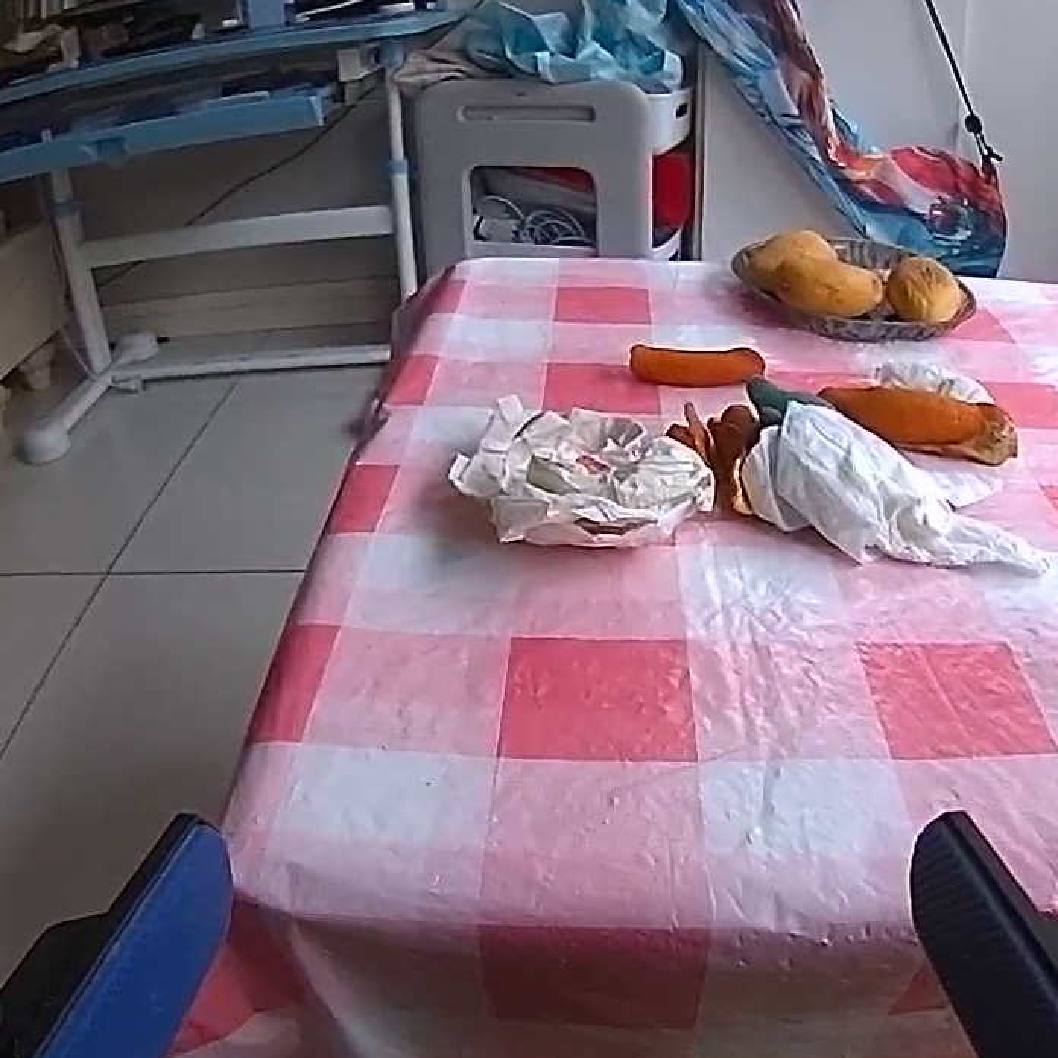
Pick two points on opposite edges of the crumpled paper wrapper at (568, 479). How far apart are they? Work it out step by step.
Physical size ≈ 10.0 cm
Edge pixels: (455, 461), (713, 503)
Size in the image = √((713 - 455)² + (503 - 461)²) = 261 px
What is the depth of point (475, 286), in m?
0.564
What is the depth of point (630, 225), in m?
1.263
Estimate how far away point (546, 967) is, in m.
0.221
